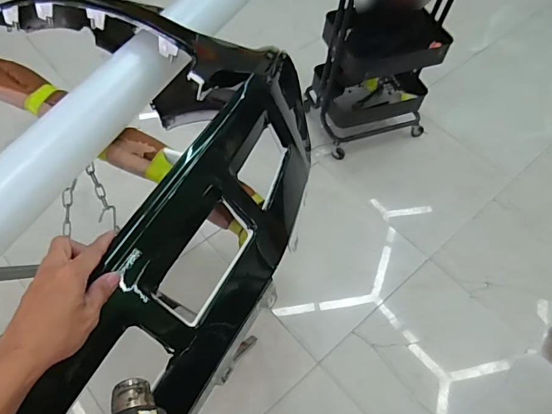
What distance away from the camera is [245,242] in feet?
1.813

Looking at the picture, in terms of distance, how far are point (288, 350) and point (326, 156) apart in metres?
0.858

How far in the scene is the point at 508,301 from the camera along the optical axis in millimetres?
1550

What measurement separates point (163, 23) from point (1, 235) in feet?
1.228

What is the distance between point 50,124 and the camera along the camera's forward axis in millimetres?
549

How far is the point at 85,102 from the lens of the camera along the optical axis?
58.1cm

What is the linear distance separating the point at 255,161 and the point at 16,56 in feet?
5.317

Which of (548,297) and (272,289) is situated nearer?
(272,289)

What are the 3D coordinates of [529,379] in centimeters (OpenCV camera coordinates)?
(82.3, 56.5, 137.9)

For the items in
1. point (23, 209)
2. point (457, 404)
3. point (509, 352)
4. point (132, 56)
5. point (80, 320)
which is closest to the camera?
point (80, 320)

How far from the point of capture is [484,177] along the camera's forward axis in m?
1.828

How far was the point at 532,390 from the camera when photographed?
1.365 meters

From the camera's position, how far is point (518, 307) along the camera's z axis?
1.544 metres

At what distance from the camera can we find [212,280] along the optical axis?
1198 mm

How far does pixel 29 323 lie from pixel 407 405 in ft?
4.233

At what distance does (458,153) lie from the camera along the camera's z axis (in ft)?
6.237

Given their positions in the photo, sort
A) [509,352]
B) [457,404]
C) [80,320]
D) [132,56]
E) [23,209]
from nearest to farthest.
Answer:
[80,320], [23,209], [132,56], [457,404], [509,352]

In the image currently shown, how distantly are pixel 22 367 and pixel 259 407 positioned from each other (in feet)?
3.495

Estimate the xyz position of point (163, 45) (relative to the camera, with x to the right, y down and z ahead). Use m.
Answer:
(-0.159, -0.225, 0.598)

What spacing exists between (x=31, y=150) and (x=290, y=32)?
2.189 metres

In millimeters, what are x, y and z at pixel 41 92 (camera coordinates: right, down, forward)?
(-360, -175, 643)

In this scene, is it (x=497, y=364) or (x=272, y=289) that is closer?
(x=272, y=289)

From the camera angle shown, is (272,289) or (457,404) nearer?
(272,289)
